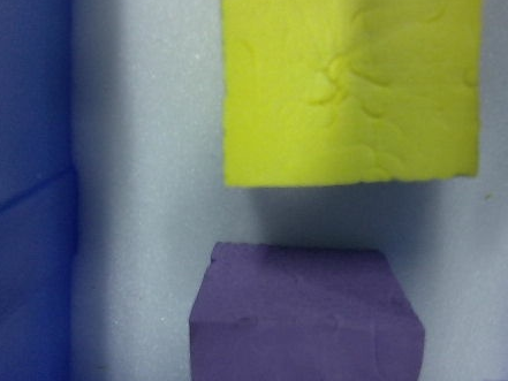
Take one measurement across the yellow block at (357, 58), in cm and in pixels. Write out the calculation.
Physical size ~ 5.7 cm
Opposite edges: (224, 58), (479, 58)
Size in the image = 479 - 224 = 255 px
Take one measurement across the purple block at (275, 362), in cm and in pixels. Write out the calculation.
Physical size ~ 6.2 cm
Opposite edges: (190, 362), (422, 362)
Size in the image = 422 - 190 = 232 px
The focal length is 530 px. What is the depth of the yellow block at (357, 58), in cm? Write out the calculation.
Distance from the camera = focal length * physical size / size in the image = 530 * 5.7 / 255 = 11.8 cm
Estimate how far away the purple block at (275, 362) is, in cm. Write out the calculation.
Distance from the camera = focal length * physical size / size in the image = 530 * 6.2 / 232 = 14.2 cm
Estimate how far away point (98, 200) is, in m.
0.191
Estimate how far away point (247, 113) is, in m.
0.123
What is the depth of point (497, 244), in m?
0.194
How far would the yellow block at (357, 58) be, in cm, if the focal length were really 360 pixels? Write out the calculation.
Distance from the camera = focal length * physical size / size in the image = 360 * 5.7 / 255 = 8.0 cm
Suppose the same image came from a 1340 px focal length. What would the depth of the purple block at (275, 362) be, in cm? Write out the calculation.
Distance from the camera = focal length * physical size / size in the image = 1340 * 6.2 / 232 = 35.8 cm
